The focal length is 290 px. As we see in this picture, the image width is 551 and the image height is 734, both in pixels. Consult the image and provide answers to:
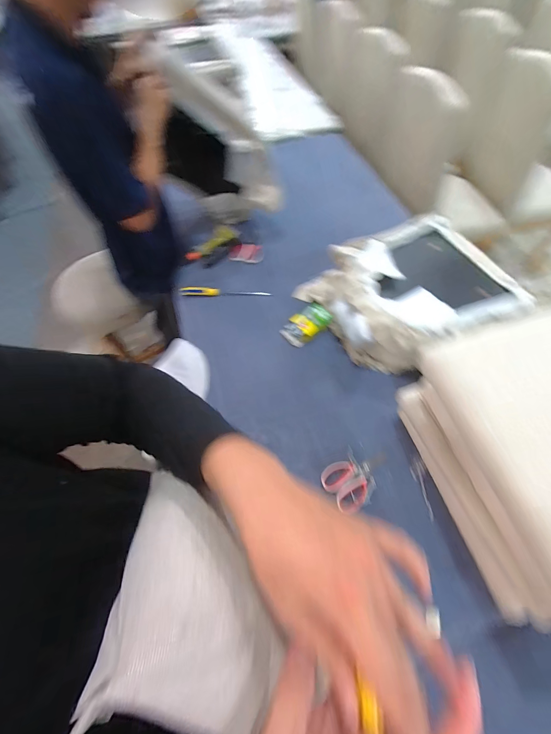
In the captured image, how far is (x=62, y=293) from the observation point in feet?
4.73

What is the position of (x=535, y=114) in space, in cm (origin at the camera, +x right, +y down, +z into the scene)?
(109.4, -106.3, 121.1)

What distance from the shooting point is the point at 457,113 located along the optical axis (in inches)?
50.55

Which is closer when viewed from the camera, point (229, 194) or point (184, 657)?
point (184, 657)

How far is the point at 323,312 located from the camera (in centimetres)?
94.9

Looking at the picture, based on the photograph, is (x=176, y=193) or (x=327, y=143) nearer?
(x=176, y=193)

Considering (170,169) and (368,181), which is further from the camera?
(368,181)

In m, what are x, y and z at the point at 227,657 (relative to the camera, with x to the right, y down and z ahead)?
(-0.031, 0.191, 0.193)

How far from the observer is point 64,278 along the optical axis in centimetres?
140.4

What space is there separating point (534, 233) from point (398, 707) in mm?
2515

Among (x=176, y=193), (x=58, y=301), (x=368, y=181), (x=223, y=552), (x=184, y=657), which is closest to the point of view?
(x=184, y=657)

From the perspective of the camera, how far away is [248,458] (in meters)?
0.26

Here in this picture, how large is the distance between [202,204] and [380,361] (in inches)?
38.02

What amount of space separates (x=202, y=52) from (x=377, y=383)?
183.0 cm

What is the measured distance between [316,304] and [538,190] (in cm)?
141.8

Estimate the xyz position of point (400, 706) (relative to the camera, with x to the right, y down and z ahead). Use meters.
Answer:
(0.068, 0.184, 0.159)

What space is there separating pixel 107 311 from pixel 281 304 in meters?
0.89

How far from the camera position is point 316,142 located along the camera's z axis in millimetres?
1349

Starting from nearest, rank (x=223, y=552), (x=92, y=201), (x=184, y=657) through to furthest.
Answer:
(x=184, y=657) → (x=223, y=552) → (x=92, y=201)

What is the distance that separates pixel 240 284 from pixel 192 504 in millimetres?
896

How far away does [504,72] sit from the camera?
112.2cm

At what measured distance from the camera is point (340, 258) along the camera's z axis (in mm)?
899

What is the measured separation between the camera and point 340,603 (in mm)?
182
